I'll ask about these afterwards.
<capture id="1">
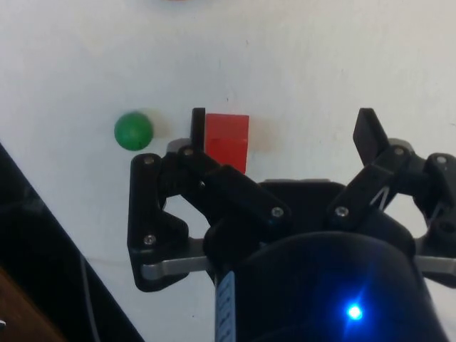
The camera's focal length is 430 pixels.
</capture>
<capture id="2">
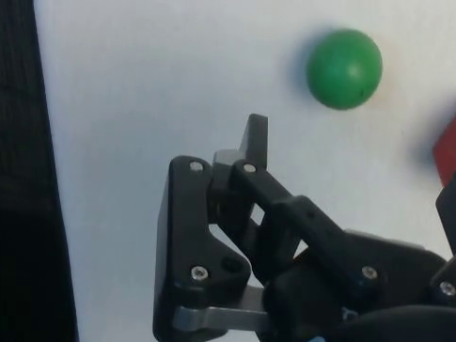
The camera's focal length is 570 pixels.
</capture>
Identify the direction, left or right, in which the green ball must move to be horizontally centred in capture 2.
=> left
